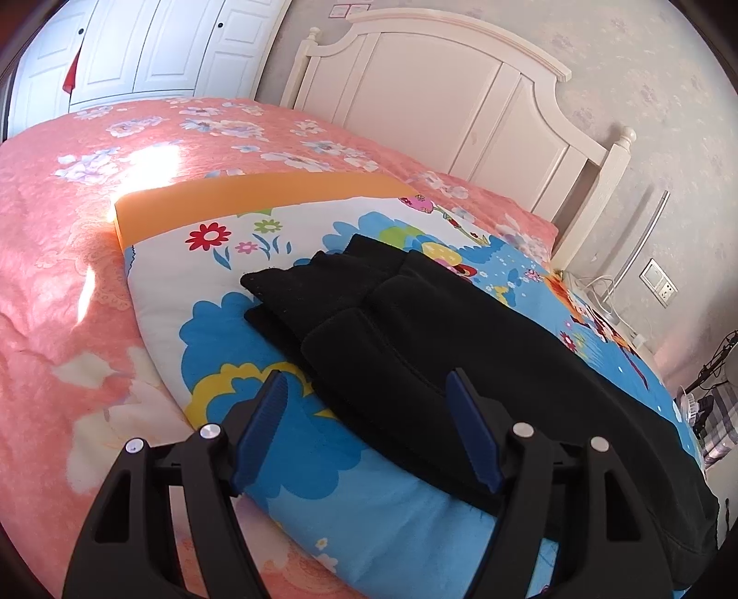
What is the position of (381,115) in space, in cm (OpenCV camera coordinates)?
(5.5, -75.0, 95.4)

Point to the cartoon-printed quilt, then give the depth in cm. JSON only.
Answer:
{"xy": [323, 488], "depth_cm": 11.3}

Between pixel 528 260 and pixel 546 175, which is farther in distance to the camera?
pixel 546 175

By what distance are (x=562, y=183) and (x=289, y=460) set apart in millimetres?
955

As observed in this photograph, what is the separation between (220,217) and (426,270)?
202 mm

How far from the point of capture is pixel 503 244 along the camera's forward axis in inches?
20.68

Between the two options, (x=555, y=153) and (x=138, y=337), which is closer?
(x=138, y=337)

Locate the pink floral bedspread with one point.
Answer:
(55,276)

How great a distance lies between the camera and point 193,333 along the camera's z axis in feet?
0.498

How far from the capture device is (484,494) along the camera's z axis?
0.120m

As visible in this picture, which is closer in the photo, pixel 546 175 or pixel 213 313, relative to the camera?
pixel 213 313

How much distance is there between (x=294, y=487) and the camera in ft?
0.355

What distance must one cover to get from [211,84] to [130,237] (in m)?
1.674

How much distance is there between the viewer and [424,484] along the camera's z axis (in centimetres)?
12.8

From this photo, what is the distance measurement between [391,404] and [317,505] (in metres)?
0.062

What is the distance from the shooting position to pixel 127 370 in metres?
0.118

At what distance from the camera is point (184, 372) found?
0.434 feet

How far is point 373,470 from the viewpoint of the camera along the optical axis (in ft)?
0.422

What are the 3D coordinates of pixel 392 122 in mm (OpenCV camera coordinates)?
(97, -703, 939)

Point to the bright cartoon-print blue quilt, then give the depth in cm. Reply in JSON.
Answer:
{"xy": [369, 516], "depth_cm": 10.8}

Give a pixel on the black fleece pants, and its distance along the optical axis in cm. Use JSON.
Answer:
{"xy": [461, 350], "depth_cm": 19.2}
